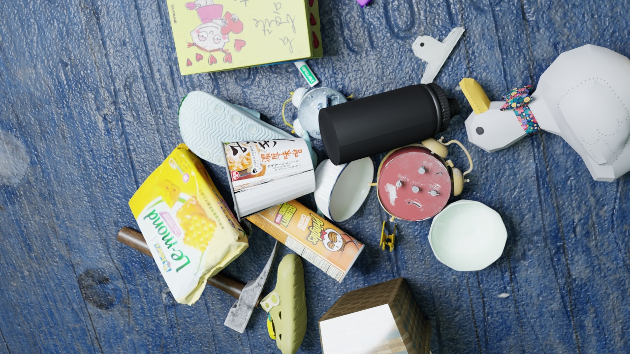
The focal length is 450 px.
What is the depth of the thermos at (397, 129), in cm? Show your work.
Edges: (321, 139), (456, 102)
True size parallel to the image plane ≈ 20.9 cm
Size in the image = √((456 − 321)² + (139 − 102)²) = 140 px
Distance = focal length × true size ÷ size in the image = 450 × 20.9 ÷ 140 = 67.2 cm
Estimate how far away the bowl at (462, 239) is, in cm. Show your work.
Edges: (428, 236), (507, 236)
True size parallel to the image plane ≈ 12.8 cm
Size in the image = 507 − 428 = 79 px
Distance = focal length × true size ÷ size in the image = 450 × 12.8 ÷ 79 = 72.9 cm
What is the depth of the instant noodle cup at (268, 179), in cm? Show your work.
Edges: (229, 182), (313, 164)
True size parallel to the image plane ≈ 13.1 cm
Size in the image = √((313 − 229)² + (182 − 164)²) = 86 px
Distance = focal length × true size ÷ size in the image = 450 × 13.1 ÷ 86 = 68.5 cm
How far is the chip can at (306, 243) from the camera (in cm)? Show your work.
Edges: (251, 215), (345, 277)
True size parallel to the image plane ≈ 18.8 cm
Size in the image = √((345 − 251)² + (277 − 215)²) = 113 px
Distance = focal length × true size ÷ size in the image = 450 × 18.8 ÷ 113 = 74.9 cm
